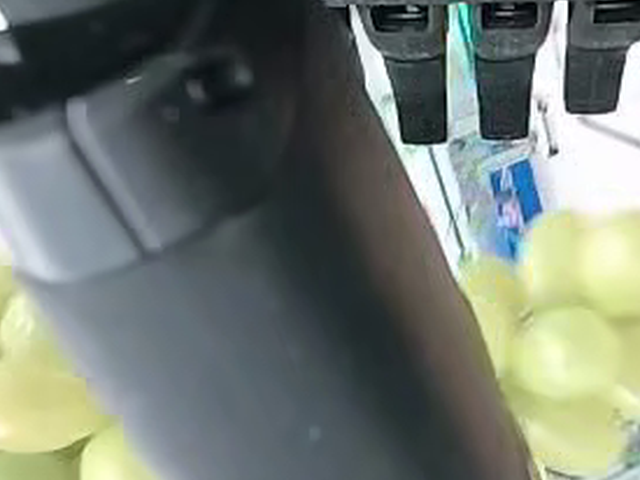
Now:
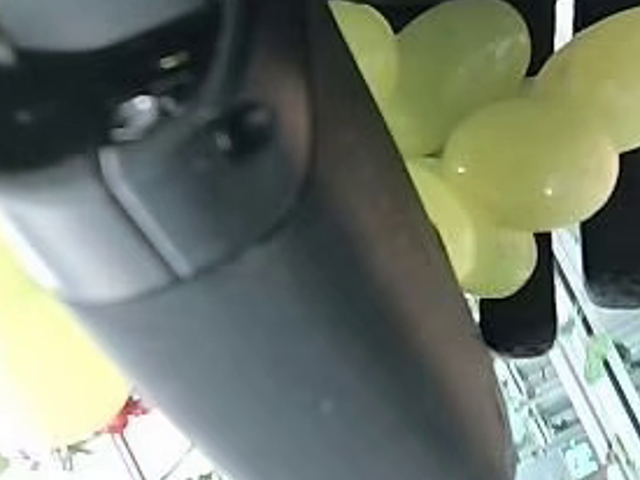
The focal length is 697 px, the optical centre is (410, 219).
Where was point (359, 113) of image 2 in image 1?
on the gripper
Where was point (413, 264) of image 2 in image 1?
on the gripper
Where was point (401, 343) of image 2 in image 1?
on the gripper
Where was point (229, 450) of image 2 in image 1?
on the gripper
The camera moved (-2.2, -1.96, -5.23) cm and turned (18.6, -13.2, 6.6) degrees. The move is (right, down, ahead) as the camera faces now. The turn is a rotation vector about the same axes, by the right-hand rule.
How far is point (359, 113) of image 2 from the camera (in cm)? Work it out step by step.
Same point in image 1: it moves with the camera, so can't triangulate
Depth: about 6.3 cm
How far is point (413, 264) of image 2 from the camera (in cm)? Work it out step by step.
Same point in image 1: it moves with the camera, so can't triangulate
Depth: about 7.0 cm
